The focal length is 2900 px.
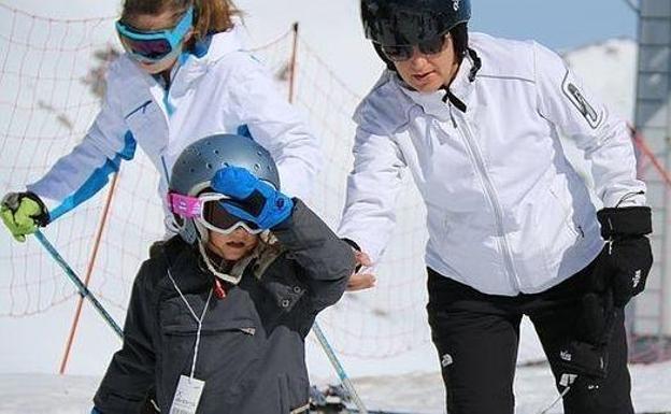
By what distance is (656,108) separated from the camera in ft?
64.2

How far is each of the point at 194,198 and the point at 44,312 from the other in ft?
40.9

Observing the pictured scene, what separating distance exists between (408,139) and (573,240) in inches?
22.2

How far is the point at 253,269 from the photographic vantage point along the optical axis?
704 centimetres

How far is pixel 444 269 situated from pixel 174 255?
48.0 inches

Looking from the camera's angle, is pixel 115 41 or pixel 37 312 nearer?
pixel 37 312

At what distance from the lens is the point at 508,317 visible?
8171 mm

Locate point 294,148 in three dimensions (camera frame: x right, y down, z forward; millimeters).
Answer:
(-117, -165, 8215)

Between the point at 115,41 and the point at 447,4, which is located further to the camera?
the point at 115,41

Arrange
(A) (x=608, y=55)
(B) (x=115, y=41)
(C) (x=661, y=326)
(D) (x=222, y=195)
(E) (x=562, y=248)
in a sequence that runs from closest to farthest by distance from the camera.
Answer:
(D) (x=222, y=195), (E) (x=562, y=248), (C) (x=661, y=326), (B) (x=115, y=41), (A) (x=608, y=55)

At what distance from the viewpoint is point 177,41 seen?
827 centimetres

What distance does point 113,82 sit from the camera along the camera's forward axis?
342 inches

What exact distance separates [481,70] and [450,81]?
12 cm

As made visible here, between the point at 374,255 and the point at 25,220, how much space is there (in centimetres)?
167

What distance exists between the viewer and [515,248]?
26.0ft

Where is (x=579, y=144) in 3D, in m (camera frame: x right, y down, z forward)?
(0.67, -0.17, 7.91)

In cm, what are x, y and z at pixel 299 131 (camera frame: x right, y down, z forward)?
(-10, -22, 827)

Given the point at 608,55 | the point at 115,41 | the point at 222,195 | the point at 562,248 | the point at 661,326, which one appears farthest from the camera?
the point at 608,55

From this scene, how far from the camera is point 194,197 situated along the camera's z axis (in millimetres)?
6931

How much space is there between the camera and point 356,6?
2879cm

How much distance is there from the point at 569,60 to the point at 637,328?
10.8m

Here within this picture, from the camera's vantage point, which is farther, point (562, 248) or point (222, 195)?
point (562, 248)

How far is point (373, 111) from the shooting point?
7.93 metres
